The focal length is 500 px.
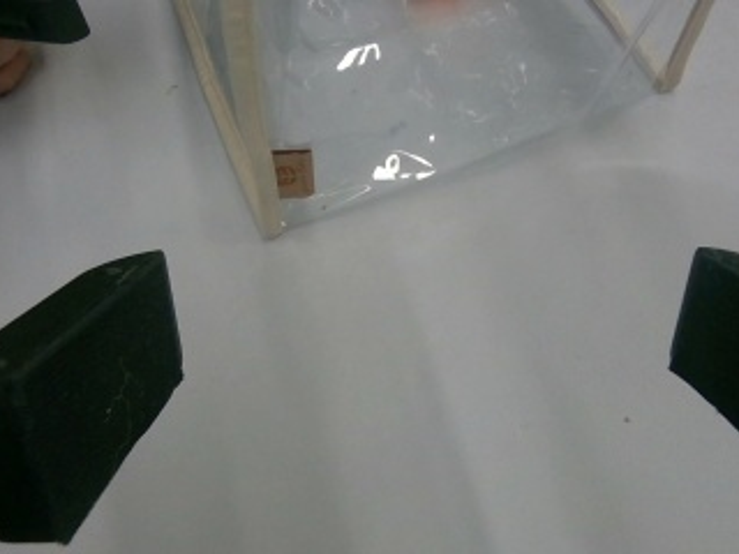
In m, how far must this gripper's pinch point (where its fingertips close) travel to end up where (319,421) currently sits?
0.139

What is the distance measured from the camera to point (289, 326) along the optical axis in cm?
24.9

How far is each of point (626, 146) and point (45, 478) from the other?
0.972ft

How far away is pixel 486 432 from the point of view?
0.738ft

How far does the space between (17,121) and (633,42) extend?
372 mm

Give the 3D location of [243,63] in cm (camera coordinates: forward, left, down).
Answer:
(17.8, 4.4, -7.5)

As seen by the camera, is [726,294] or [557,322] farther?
[557,322]

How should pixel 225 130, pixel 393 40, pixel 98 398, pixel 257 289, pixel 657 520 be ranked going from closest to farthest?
1. pixel 98 398
2. pixel 657 520
3. pixel 257 289
4. pixel 225 130
5. pixel 393 40

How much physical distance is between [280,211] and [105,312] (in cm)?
18.4

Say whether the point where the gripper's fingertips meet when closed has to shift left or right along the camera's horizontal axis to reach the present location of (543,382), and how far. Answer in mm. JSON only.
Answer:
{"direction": "right", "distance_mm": 68}

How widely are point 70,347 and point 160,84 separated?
0.292m

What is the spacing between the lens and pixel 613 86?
0.940 feet

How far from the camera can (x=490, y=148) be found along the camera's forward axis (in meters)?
0.278

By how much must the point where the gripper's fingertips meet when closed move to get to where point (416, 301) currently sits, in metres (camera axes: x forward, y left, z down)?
(0.138, -0.010, 0.006)

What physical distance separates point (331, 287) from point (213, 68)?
0.159m

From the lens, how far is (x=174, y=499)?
0.737 ft

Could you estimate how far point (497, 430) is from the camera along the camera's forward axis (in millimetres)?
225

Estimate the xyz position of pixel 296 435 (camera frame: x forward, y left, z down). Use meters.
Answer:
(0.231, 0.033, 0.072)

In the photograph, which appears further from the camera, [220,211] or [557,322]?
[220,211]

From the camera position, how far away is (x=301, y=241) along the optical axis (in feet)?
0.872

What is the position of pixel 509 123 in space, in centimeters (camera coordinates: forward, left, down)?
(28.3, -8.0, -8.8)

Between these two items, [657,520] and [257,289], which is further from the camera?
[257,289]

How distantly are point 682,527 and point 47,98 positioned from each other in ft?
1.337

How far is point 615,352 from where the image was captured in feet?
0.766

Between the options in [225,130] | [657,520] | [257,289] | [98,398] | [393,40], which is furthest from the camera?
[393,40]

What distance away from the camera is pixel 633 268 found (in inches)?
9.75

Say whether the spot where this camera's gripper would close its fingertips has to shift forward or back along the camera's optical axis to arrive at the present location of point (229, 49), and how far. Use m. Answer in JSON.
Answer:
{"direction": "forward", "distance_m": 0.063}
